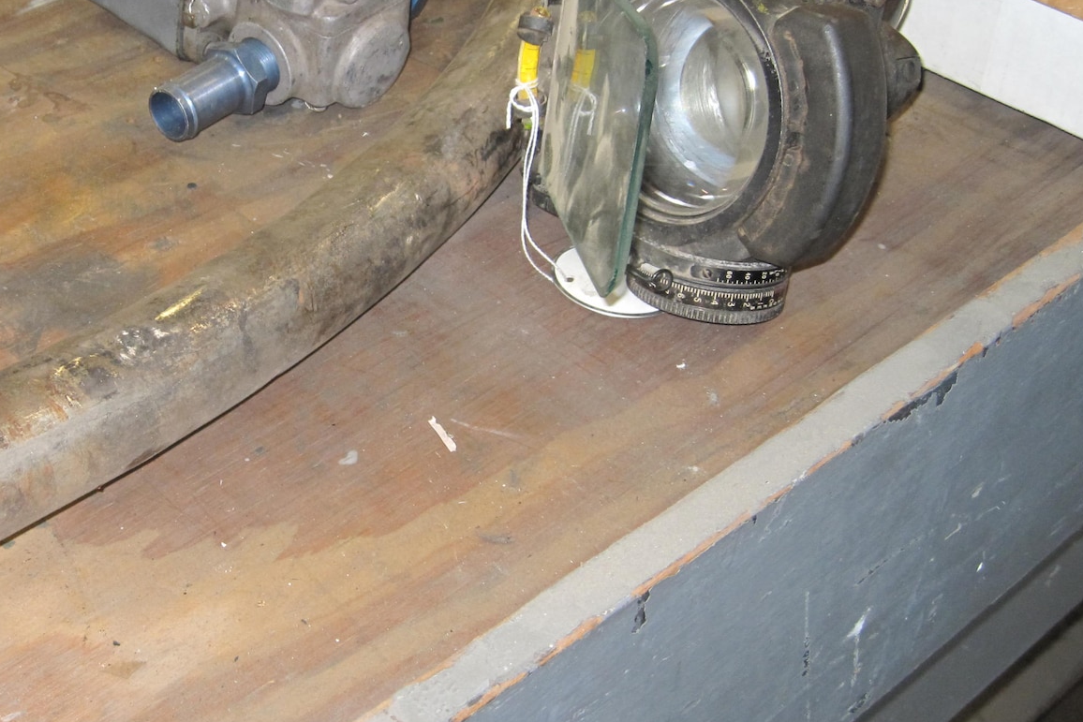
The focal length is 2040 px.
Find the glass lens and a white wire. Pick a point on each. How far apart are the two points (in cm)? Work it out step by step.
Glass lens: at (596, 116), depth ≈ 95.4 cm
White wire: at (532, 114), depth ≈ 105.4 cm
Offset across the image ≈ 2.1 cm
Depth offset = 105.4 - 95.4 = 10.0 cm
Distance = √(offset across the image² + depth offset²) = √(2.1² + 10.0²) = 10.2 cm
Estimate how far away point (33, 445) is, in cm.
88.0
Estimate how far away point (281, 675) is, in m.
0.866
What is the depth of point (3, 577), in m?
0.910
